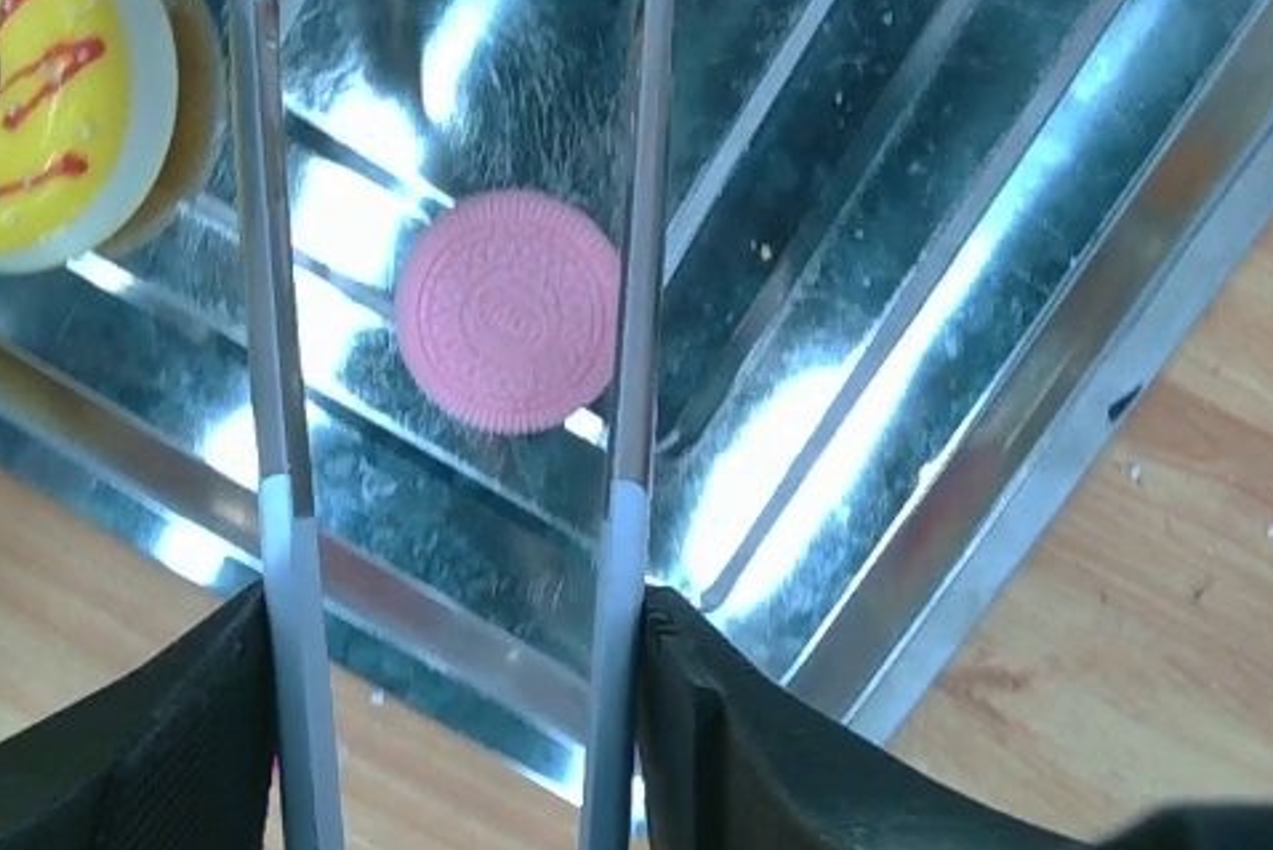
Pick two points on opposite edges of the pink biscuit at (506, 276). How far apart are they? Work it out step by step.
Actual size ≈ 4.6 cm
Edge pixels: (506, 190), (506, 435)
Apparent size = 435 − 190 = 245 px
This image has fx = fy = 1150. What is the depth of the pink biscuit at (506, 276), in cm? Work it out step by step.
Distance from the camera = focal length × actual size ÷ apparent size = 1150 × 4.6 ÷ 245 = 21.6 cm
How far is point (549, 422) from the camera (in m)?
0.219
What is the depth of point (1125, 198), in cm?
20.8
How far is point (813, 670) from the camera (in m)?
0.232
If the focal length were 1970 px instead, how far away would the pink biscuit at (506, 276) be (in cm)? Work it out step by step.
Distance from the camera = focal length × actual size ÷ apparent size = 1970 × 4.6 ÷ 245 = 37.0 cm
